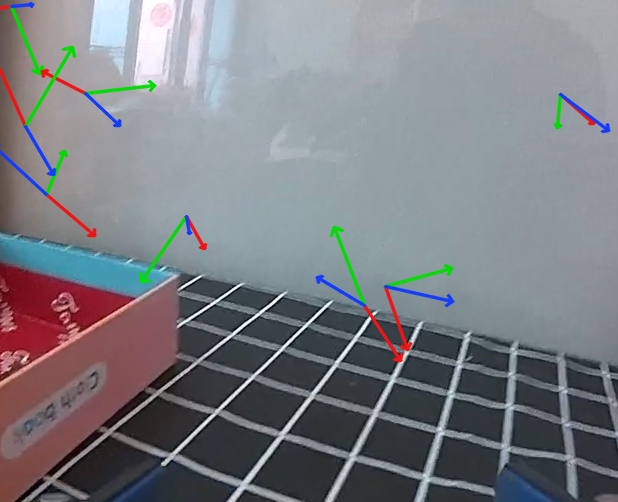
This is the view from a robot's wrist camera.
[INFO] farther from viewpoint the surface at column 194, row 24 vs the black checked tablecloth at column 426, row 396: surface at column 194, row 24
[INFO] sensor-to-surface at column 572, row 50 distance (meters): 0.40
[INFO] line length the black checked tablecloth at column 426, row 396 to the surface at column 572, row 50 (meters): 0.30
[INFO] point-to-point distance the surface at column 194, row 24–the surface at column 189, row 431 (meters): 0.38
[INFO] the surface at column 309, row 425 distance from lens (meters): 0.30
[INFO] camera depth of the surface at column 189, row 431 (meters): 0.28
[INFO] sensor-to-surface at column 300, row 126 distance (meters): 0.49
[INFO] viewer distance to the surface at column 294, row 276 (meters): 0.52
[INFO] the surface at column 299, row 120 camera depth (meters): 0.49
